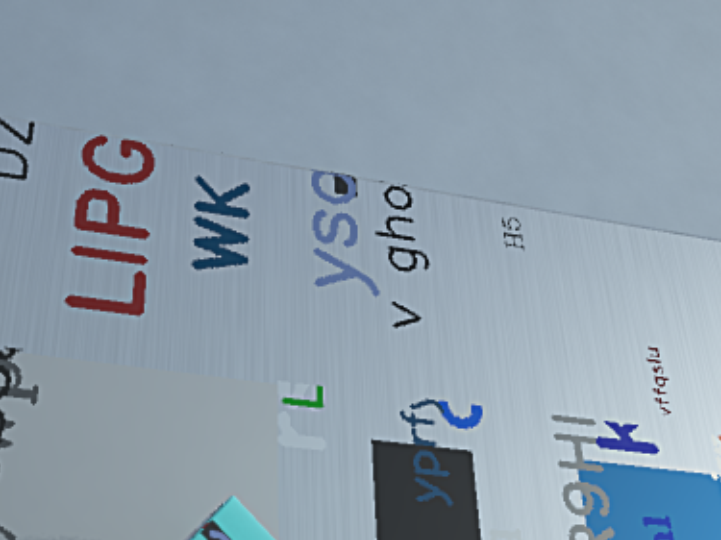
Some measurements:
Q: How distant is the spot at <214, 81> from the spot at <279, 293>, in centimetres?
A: About 92.6 cm, straight-line.
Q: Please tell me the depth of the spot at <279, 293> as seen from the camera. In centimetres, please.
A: It's roughly 17.6 cm from the lens.
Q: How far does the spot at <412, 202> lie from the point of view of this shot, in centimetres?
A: It's roughly 19.6 cm from the lens.
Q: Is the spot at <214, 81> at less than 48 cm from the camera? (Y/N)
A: N
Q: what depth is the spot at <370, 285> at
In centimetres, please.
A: Looks like 18.4 cm.
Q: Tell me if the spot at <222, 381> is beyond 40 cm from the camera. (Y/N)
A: N
